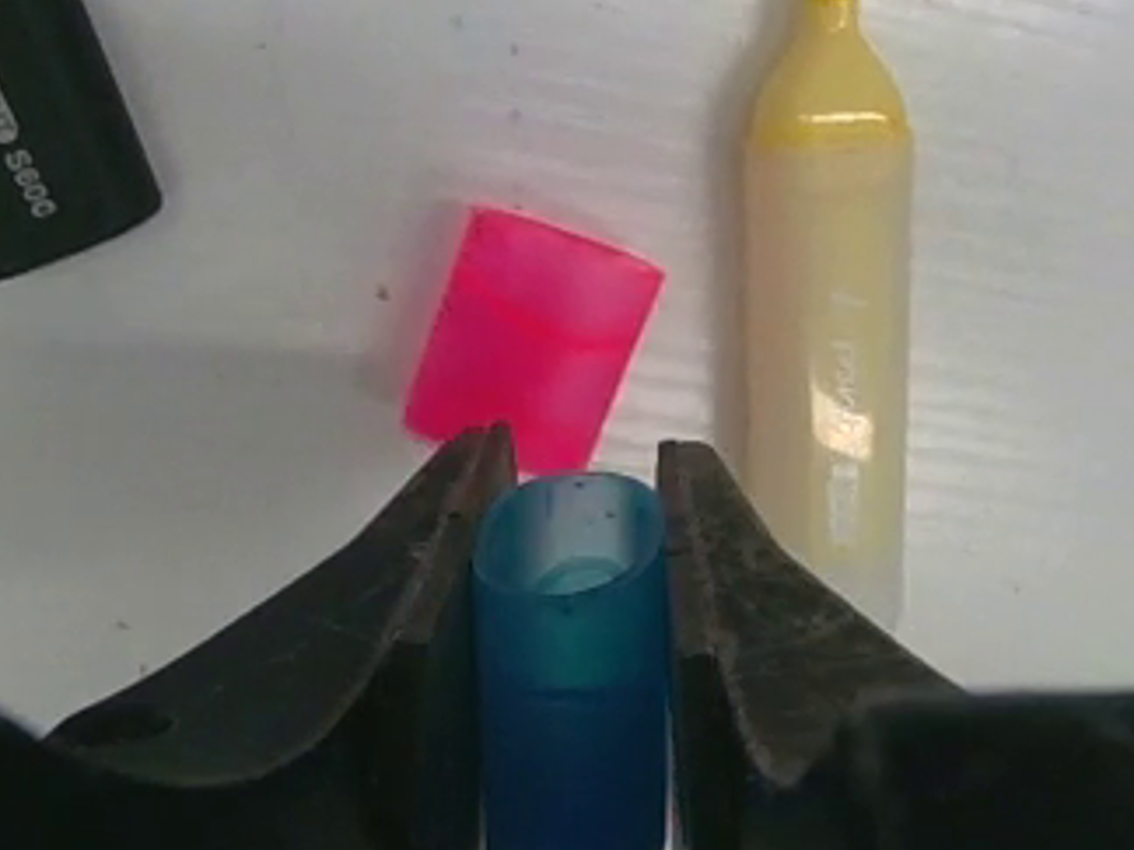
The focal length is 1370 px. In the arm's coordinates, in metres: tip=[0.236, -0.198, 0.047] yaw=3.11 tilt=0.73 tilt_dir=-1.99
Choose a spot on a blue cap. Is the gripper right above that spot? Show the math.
Blue cap: at (572, 589)
Spot straight below the gripper: (524, 395)
Error right in the image ≈ -0.012 m, ignoring height (the point only appears right of the landing spot because of the viewpoint)
Error up in the image ≈ 0.004 m
Image right, in the arm's axes = (cos(yaw), sin(yaw)) = (cos(3.11), sin(3.11)) = (-1.000, 0.032)
Image up, in the arm's axes = (-sin(yaw), cos(yaw)) = (-0.032, -1.000)
Move = error right × image right + error up × image up = -0.012 × (-1.000, 0.032) + 0.004 × (-0.032, -1.000) = (0.012, -0.004) m
New position = tip + move = (0.236, -0.198) + (0.012, -0.004) = (0.248, -0.202) m
Distance to move = √(0.012² + (-0.004)²) = 0.013 m
Lined up (within 0.02 m)? 0.013 < 0.02, so yes
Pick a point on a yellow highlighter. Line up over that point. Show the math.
Yellow highlighter: at (827, 138)
Spot straight below the gripper: (524, 395)
Error right in the image ≈ 0.040 m
Error up in the image ≈ 0.031 m
Image right, in the arm's axes = (cos(yaw), sin(yaw)) = (cos(3.11), sin(3.11)) = (-1.000, 0.032)
Image up, in the arm's axes = (-sin(yaw), cos(yaw)) = (-0.032, -1.000)
Move = error right × image right + error up × image up = 0.040 × (-1.000, 0.032) + 0.031 × (-0.032, -1.000) = (-0.041, -0.030) m
New position = tip + move = (0.236, -0.198) + (-0.041, -0.030) = (0.195, -0.228) m
Distance to move = √((-0.041)² + (-0.030)²) = 0.051 m
Already lined up (within 0.02 m)? 0.051 ≥ 0.02, so no
